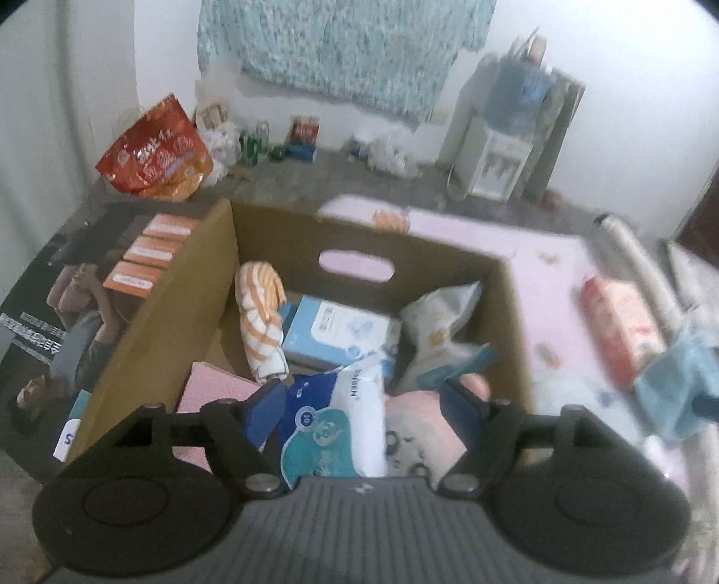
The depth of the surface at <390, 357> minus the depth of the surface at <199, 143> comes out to -84.0 cm.
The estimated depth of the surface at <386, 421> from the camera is 24.0 cm.
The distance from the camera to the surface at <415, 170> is 159.7 cm.
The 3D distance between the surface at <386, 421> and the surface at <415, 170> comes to 155.2 cm.
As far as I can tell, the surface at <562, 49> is 109.6 cm from the camera.
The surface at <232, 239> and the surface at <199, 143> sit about 113.2 cm from each other.
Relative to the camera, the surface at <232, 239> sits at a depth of 32.7 cm.
